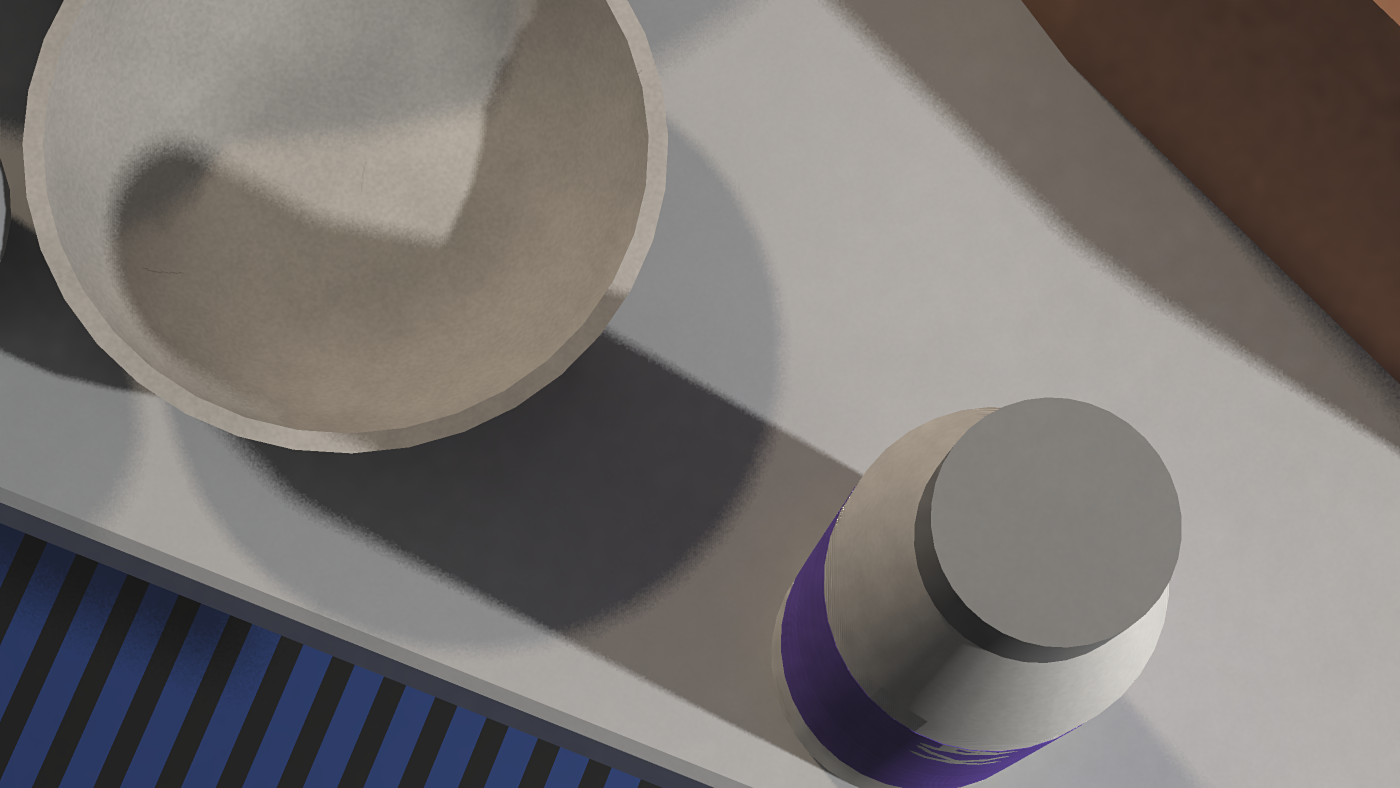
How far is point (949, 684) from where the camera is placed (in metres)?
0.354

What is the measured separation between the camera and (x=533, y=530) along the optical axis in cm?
44.5

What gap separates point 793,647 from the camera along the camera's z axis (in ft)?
1.356

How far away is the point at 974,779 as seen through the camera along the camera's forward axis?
414mm

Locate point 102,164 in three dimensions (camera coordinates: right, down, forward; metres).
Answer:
(-0.092, -0.035, 0.438)

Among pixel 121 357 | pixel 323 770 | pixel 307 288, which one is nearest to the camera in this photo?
pixel 121 357

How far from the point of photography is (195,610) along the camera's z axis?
4.533ft

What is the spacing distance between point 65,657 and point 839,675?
3.429 ft

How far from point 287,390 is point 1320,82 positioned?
16.1 cm

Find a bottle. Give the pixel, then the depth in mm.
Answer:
(978, 595), 331 mm

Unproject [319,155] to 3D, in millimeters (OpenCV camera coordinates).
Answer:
(-61, -38, 452)

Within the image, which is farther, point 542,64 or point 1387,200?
point 542,64

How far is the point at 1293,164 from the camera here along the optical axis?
1.424ft

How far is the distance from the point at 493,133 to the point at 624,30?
0.032m

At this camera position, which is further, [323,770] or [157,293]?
[323,770]

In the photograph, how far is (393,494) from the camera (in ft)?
1.458

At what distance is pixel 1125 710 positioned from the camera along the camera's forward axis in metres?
0.445

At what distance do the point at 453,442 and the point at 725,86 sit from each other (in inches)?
2.93
